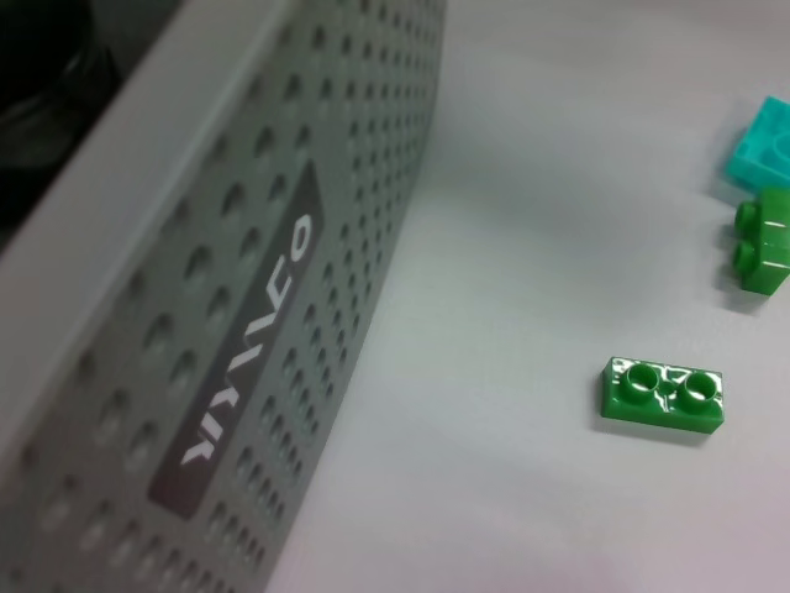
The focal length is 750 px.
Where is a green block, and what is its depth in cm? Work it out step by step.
Position in the image: (646, 392)
Endpoints: (659, 425), (668, 364)
Size in the image = √((668 − 659)² + (425 − 364)²) = 62 px
Physical size ≈ 1.8 cm
Depth = focal length × physical size ÷ size in the image = 750 × 1.8 ÷ 62 = 21.8 cm
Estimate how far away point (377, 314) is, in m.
0.237
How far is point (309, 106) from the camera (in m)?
0.115
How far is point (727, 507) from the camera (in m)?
0.208
